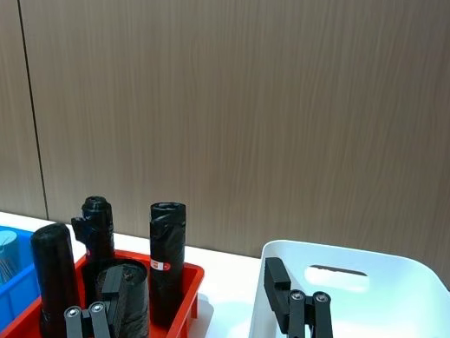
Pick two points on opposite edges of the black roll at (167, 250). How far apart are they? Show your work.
Actual size ≈ 16.5 cm
Endpoints: (167, 202), (167, 327)
Apparent size = 327 - 202 = 125 px
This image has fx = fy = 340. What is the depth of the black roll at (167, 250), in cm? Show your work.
Distance from the camera = focal length * actual size / apparent size = 340 * 16.5 / 125 = 44.9 cm
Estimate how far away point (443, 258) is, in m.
0.520
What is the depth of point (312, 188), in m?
0.552
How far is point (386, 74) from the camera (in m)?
0.470
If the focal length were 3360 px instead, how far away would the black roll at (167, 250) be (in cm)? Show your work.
Distance from the camera = focal length * actual size / apparent size = 3360 * 16.5 / 125 = 443.5 cm
